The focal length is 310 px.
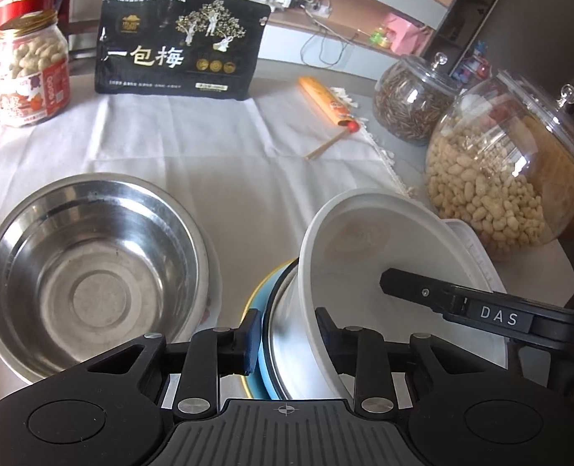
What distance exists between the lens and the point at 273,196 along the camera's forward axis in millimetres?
355

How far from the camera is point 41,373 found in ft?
0.427

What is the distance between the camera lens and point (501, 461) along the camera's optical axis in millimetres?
35

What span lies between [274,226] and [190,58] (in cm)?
27.9

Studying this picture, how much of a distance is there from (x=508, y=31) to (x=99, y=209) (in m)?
3.360

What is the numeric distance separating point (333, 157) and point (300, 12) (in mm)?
1736

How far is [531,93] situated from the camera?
0.947 feet

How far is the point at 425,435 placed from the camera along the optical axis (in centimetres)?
4.8

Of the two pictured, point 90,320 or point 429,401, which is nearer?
point 429,401

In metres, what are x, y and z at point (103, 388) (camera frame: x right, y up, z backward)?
(-0.045, -0.038, -0.059)

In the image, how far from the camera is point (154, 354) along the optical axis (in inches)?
3.14

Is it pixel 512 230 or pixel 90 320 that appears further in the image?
pixel 512 230

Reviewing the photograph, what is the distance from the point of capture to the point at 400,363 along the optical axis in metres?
0.089

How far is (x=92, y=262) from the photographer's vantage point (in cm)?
23.0

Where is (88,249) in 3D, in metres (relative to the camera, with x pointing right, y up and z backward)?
(-0.173, -0.013, -0.232)

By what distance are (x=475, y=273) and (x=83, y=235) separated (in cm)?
30.0

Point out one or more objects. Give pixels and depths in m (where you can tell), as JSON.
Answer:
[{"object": "white bowl", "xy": [368, 265], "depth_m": 0.187}, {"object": "blue plate", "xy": [265, 361]}, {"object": "steel bowl", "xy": [88, 273], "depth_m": 0.223}]

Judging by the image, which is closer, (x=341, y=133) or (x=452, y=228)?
(x=452, y=228)
